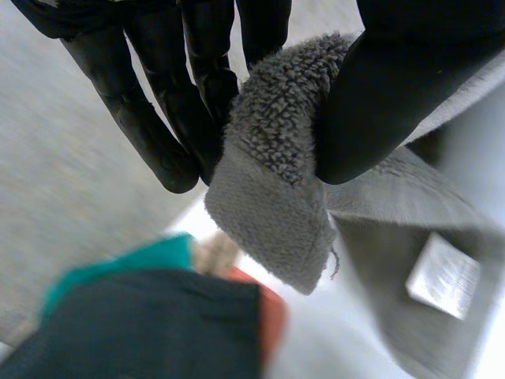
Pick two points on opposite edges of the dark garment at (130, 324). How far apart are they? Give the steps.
True span ≈ 20.2 cm
Edges: (43, 324), (258, 324)
Span in pixels = 258 − 43 = 215 px
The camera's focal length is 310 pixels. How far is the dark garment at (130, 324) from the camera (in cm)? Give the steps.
Depth = focal length × true span ÷ span in pixels = 310 × 20.2 ÷ 215 = 29.1 cm
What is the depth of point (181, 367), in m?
0.272
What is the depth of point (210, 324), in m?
0.294
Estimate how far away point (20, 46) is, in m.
0.507
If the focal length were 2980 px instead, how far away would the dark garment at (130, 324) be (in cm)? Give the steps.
Depth = focal length × true span ÷ span in pixels = 2980 × 20.2 ÷ 215 = 280.0 cm
